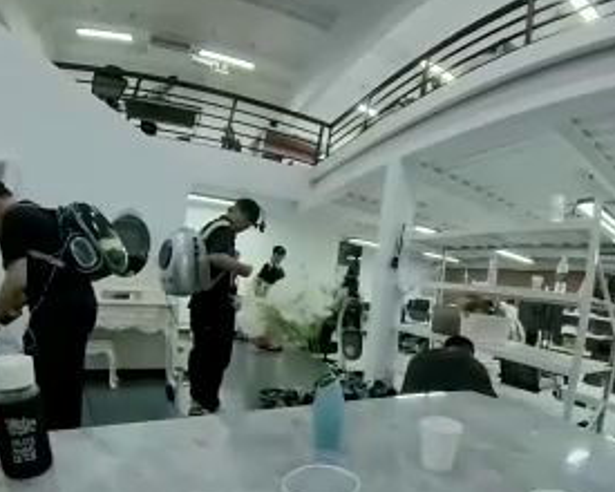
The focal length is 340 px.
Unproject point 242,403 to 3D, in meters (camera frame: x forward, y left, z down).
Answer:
(2.644, 0.582, 1.203)

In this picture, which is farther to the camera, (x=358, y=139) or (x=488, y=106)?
(x=358, y=139)

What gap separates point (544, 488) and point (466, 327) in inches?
78.51

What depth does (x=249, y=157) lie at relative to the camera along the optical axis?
16.977 feet

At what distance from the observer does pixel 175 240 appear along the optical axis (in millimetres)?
2301

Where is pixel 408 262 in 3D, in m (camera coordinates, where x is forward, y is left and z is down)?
(3.258, -0.954, 0.138)

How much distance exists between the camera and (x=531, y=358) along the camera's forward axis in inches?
64.23

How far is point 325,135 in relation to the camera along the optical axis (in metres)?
5.649

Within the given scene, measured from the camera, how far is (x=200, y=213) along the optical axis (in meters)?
5.207

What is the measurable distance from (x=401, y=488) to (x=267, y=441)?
266 millimetres

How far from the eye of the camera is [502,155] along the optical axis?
3123 mm

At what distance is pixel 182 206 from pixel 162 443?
348.2 cm

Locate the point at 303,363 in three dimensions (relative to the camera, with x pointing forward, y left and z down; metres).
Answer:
(4.194, 0.111, 1.429)

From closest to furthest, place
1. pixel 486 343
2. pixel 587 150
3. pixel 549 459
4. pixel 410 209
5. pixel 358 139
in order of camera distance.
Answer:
pixel 549 459 → pixel 486 343 → pixel 587 150 → pixel 410 209 → pixel 358 139

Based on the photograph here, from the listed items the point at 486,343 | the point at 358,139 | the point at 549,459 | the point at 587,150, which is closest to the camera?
the point at 549,459

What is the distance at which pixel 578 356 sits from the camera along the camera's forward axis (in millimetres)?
1309

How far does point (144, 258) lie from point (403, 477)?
11.093 feet

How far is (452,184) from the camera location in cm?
404.8

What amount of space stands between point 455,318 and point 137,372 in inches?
113.19

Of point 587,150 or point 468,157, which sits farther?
point 468,157

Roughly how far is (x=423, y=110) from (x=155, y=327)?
300.4 centimetres

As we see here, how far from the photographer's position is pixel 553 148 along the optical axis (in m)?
2.617

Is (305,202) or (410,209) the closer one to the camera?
(410,209)
